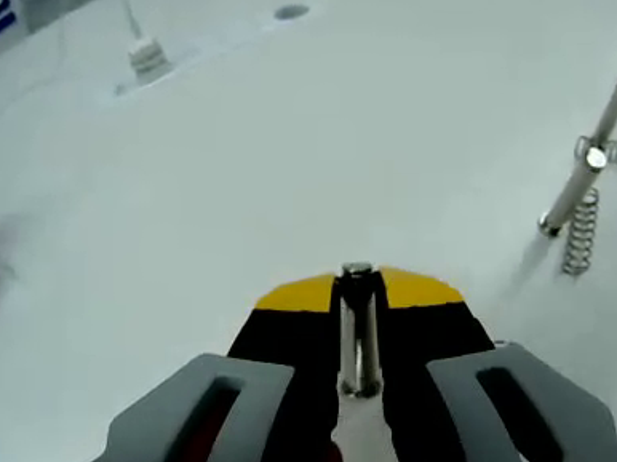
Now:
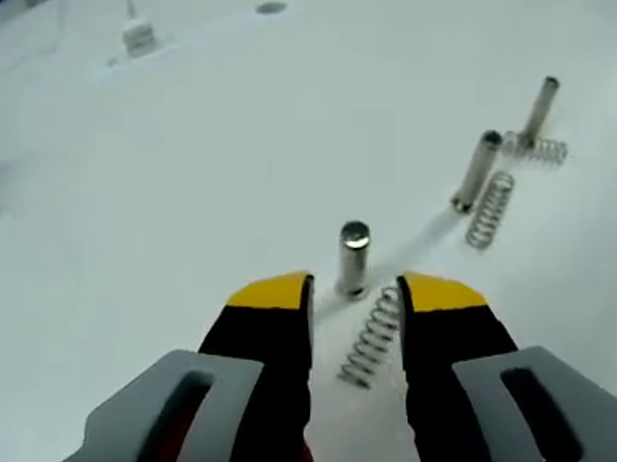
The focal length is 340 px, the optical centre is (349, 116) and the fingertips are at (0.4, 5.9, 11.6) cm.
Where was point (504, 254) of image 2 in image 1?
[595, 274]
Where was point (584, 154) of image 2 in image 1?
out of view
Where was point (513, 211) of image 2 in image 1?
[600, 226]
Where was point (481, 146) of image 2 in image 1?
[581, 169]
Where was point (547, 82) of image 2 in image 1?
out of view
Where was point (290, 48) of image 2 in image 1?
[318, 57]
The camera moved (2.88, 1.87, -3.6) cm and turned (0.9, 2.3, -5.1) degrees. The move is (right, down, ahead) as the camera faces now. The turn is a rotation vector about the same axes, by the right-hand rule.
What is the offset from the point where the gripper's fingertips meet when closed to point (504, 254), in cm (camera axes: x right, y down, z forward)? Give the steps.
In image 1: (595, 274)
Lens distortion: too large to triangulate
Depth by eye ≈ 16.9 cm
Right of the camera ≈ 8.9 cm
Down from the camera ≈ 7.9 cm
Offset = (right, down, depth) - fingertips = (8.9, 7.9, 16.9) - (0.4, 5.9, 11.6) = (8.5, 2.0, 5.3) cm
Between the fingers? no
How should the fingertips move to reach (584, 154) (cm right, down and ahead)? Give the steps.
In image 1: out of view, so can't triangulate
Depth by eye ≈ 22.9 cm
Right of the camera ≈ 19.2 cm
Down from the camera ≈ 3.1 cm
Offset = (right, down, depth) - fingertips = (19.2, 3.1, 22.9) - (0.4, 5.9, 11.6) = (18.8, -2.8, 11.3) cm
Between the fingers? no
